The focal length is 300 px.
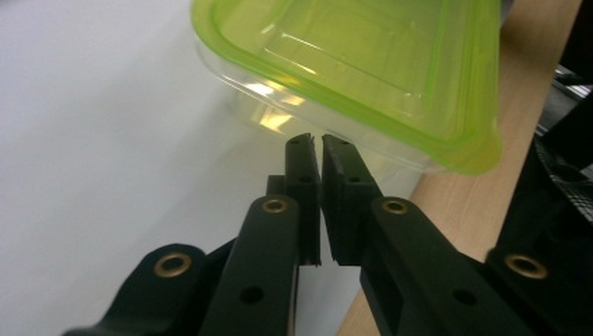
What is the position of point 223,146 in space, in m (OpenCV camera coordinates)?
(-0.033, -0.010, 0.136)

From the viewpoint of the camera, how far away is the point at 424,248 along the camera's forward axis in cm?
6.1

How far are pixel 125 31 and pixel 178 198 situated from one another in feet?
0.30

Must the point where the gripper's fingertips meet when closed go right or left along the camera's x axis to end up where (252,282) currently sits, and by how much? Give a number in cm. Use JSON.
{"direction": "left", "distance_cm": 1.8}

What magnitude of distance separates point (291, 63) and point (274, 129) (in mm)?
46

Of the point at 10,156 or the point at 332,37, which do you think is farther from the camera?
the point at 332,37

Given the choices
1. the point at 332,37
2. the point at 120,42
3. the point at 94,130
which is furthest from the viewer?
the point at 332,37

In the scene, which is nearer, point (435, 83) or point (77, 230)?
point (77, 230)

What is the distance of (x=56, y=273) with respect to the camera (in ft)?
0.33

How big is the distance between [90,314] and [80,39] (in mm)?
121

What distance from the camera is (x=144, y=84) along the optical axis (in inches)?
5.49

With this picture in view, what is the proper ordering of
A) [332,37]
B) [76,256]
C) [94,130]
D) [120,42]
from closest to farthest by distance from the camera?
[76,256], [94,130], [120,42], [332,37]

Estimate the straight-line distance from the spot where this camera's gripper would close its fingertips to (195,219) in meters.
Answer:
0.05

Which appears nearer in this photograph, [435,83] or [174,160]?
[174,160]

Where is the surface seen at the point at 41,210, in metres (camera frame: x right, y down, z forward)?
(-0.092, 0.015, 0.108)

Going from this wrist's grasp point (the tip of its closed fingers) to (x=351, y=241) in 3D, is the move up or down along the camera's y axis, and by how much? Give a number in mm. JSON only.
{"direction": "down", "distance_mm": 18}

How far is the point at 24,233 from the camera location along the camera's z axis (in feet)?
0.34

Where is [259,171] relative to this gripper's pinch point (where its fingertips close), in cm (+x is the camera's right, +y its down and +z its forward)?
(-2.6, -0.1, 2.4)

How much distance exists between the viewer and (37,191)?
0.362 feet

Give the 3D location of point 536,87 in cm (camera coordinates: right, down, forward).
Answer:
(17.7, -6.0, 22.2)

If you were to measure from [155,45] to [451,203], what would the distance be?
0.556ft

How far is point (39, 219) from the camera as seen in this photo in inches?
4.20

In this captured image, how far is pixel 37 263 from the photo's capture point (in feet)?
0.33

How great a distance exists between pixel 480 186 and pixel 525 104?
0.09 meters

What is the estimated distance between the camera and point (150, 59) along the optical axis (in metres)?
0.15

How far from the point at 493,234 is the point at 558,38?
0.22m

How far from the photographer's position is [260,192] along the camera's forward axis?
5.17 inches
